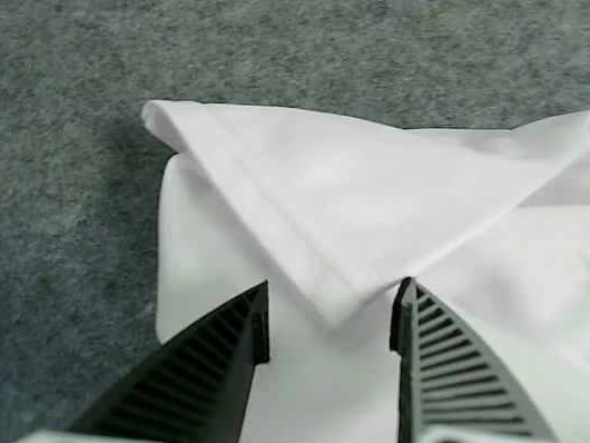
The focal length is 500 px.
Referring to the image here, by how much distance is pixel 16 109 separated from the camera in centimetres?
22.3

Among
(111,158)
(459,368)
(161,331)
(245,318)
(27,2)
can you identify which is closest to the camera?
(459,368)

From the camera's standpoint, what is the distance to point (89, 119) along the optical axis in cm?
22.2

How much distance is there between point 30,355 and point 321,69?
16.8 cm

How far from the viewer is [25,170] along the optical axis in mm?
213

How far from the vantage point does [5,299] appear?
0.638 ft

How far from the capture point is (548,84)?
23.0 centimetres

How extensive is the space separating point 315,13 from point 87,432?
0.214 metres

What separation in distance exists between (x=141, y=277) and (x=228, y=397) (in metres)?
0.112

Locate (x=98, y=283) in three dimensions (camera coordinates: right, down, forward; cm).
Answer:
(-7.7, 2.4, 19.7)

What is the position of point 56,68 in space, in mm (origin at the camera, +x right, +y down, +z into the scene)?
(-108, -70, 230)

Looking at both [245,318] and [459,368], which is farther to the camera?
[245,318]

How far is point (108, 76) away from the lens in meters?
0.229

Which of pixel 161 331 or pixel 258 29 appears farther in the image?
pixel 258 29

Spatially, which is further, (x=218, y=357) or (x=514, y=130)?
(x=514, y=130)

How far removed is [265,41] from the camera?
236 millimetres

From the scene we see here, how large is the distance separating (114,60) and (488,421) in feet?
0.710

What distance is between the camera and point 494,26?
240mm

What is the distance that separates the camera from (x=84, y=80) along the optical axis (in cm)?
22.8

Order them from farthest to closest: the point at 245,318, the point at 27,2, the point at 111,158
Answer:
the point at 27,2 > the point at 111,158 > the point at 245,318

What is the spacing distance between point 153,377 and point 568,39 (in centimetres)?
24.1

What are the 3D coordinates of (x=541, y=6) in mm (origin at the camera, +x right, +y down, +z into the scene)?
(119, -104, 244)

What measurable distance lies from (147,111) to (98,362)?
96 mm
